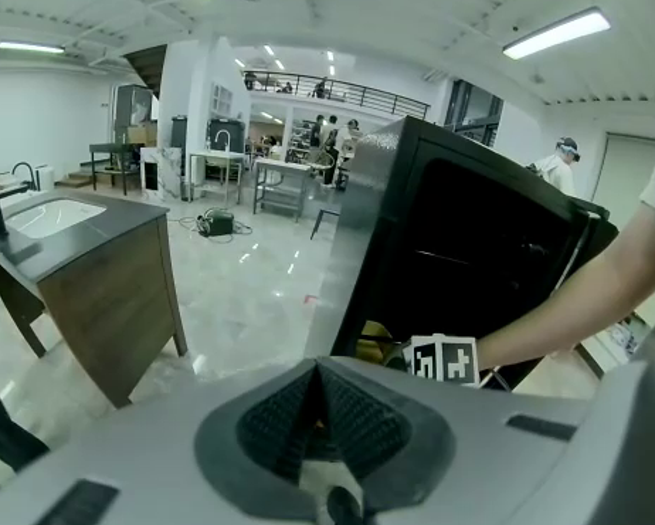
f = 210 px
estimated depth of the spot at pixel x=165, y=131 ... 271.4 centimeters
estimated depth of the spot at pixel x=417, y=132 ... 19.0 centimeters
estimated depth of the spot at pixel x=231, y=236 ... 228.6 centimeters
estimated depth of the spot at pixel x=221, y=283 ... 156.6 centimeters
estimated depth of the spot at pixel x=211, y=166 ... 315.3 centimeters
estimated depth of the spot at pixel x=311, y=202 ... 359.7 centimeters
